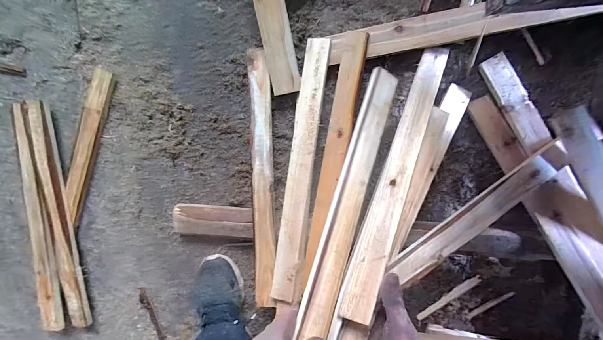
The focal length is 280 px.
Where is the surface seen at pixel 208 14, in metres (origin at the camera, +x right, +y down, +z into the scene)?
(-0.174, -0.289, 0.527)

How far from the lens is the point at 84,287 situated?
628mm

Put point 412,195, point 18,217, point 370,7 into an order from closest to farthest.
point 412,195
point 370,7
point 18,217

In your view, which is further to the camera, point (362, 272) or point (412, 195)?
point (412, 195)

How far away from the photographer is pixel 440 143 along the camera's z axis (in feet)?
1.599

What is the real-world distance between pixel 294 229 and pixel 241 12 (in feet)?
1.359

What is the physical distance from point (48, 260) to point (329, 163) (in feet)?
2.099

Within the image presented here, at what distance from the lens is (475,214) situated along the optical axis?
1.433ft

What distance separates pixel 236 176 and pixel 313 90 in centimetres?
23.3

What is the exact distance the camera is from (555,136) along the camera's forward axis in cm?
47.5

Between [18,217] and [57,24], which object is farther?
[18,217]

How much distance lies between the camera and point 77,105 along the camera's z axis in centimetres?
57.3

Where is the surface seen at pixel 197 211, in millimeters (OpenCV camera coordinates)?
(-214, 86, 580)

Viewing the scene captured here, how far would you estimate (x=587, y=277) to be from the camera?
0.468 m

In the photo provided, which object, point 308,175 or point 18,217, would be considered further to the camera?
point 18,217

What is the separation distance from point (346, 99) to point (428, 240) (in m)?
0.270

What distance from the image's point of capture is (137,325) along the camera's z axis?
658mm

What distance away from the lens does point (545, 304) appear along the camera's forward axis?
57.8 cm

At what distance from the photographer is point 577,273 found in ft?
1.547

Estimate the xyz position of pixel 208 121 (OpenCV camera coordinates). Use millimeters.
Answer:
(-187, -97, 567)

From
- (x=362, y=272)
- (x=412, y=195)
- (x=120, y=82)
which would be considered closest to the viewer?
(x=362, y=272)

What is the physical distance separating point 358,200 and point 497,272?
16.08 inches

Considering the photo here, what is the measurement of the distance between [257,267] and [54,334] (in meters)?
0.540
